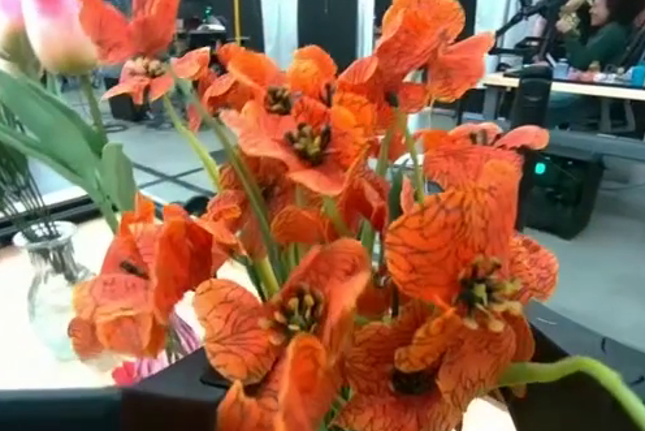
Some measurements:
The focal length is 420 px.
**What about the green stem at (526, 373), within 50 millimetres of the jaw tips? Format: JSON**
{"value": true}

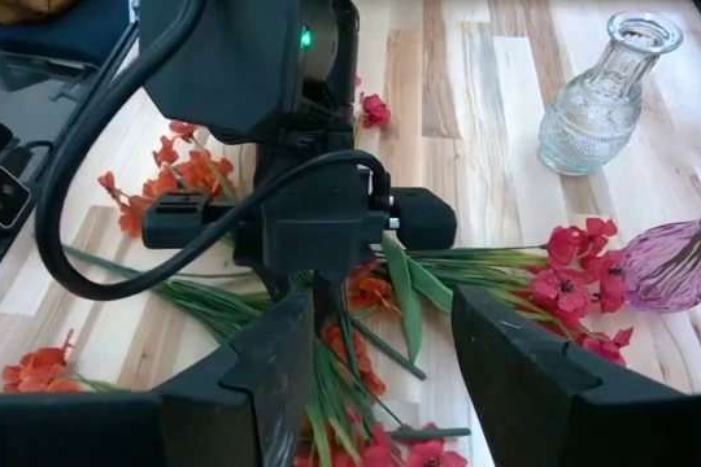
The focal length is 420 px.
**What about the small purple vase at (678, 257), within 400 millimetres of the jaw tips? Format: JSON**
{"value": true}

